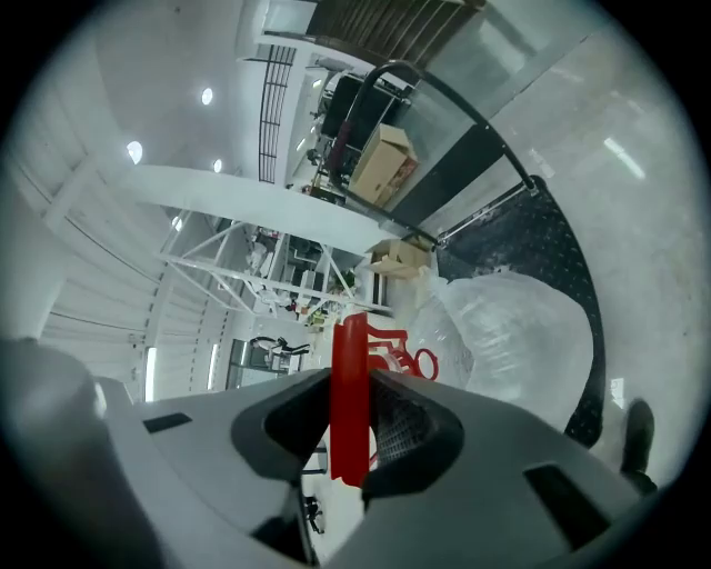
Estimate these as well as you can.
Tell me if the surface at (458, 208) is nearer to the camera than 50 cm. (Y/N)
N
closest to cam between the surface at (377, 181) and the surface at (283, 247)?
The surface at (377, 181) is closer.
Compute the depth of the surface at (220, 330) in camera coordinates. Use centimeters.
Estimated at 464.9 cm.
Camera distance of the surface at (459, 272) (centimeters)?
Roughly 69.8 cm.
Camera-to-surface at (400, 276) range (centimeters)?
Looks like 132.3 cm.
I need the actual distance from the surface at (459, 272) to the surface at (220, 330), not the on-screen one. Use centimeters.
They're about 638.2 cm apart.
